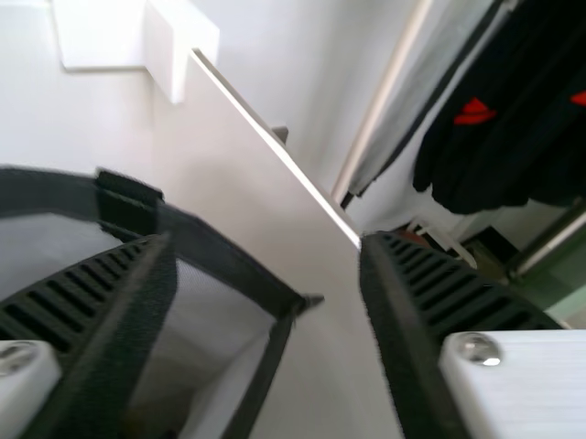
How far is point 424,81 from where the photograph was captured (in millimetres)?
545

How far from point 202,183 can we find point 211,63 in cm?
9.6

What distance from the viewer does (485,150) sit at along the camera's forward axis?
99.3cm

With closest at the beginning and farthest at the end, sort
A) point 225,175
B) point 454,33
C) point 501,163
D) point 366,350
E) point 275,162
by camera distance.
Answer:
point 366,350
point 275,162
point 225,175
point 454,33
point 501,163

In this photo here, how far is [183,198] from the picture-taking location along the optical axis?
357 millimetres

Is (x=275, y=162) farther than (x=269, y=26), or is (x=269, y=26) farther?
(x=269, y=26)

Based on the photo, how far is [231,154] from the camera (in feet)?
0.824

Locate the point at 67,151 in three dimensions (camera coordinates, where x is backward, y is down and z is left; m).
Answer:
(-0.351, -0.067, 0.223)

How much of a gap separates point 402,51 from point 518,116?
0.631 m

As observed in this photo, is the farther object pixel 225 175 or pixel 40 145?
pixel 40 145

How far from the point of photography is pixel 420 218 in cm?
154.4

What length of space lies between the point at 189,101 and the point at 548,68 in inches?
34.60

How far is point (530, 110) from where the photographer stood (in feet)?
2.893

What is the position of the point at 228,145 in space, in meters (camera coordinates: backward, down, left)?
(-0.252, -0.051, 0.046)

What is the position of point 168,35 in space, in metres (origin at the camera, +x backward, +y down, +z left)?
(-0.267, -0.138, 0.094)

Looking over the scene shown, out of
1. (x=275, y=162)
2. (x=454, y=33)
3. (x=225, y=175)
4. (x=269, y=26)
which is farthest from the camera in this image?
(x=269, y=26)

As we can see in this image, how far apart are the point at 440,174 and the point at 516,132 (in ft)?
0.859

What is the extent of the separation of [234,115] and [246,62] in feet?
1.367

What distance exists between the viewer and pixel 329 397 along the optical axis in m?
0.219

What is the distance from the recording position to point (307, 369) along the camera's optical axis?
0.764 feet

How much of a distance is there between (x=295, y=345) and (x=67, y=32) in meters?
0.291

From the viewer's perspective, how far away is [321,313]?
0.206 meters

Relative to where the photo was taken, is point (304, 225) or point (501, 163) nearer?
point (304, 225)
